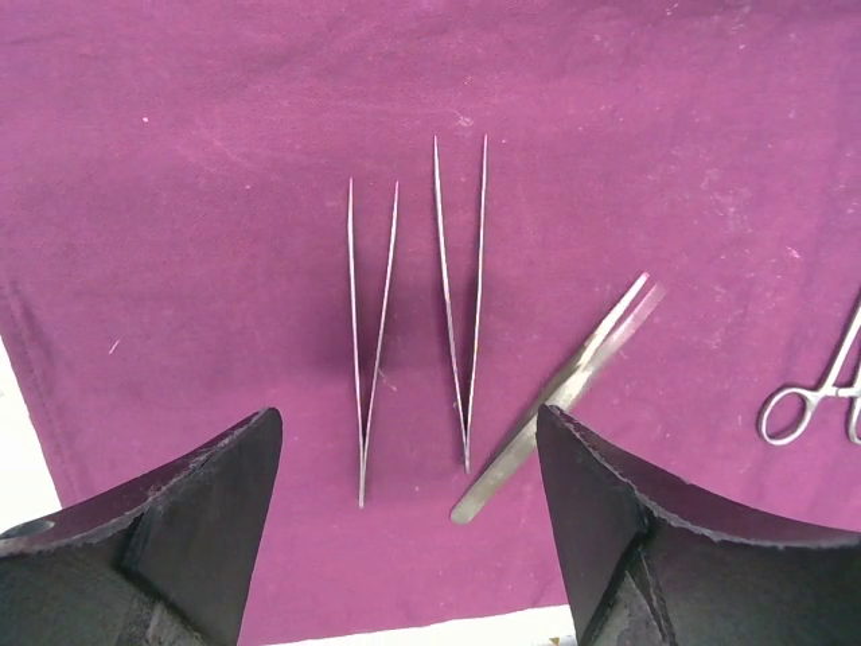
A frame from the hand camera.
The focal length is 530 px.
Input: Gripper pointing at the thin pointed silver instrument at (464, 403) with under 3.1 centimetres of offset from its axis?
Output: no
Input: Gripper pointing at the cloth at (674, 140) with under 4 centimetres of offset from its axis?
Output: no
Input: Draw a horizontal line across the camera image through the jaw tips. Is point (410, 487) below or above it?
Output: below
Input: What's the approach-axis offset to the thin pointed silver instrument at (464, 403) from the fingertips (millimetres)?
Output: ~39 millimetres
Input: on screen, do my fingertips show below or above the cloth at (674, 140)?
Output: below
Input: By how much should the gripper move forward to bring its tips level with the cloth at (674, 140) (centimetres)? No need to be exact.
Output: ~9 centimetres
